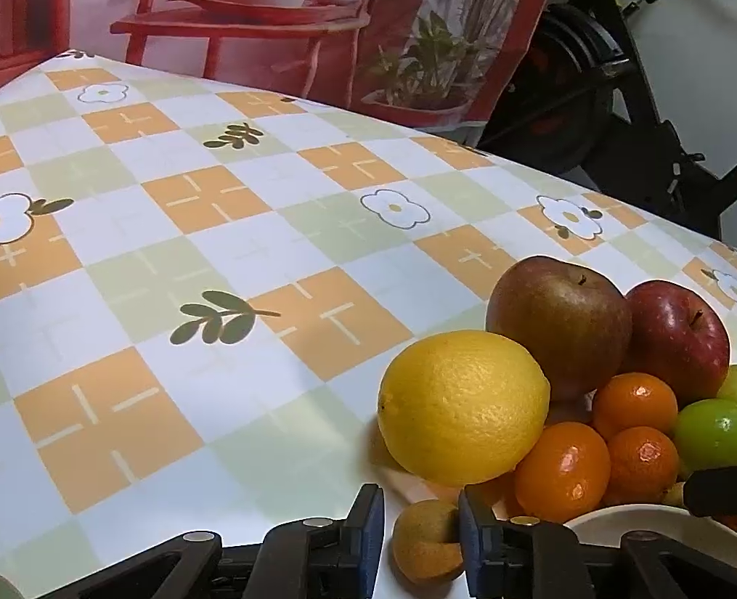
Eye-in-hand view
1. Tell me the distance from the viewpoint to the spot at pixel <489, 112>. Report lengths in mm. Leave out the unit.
1316
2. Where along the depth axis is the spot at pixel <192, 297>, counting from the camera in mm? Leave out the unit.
235
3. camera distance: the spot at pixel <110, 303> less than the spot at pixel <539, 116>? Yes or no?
Yes.
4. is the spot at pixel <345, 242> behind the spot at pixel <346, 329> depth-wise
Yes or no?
Yes.
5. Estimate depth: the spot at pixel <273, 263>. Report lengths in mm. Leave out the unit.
266
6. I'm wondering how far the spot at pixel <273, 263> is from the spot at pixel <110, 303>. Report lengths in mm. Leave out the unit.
83
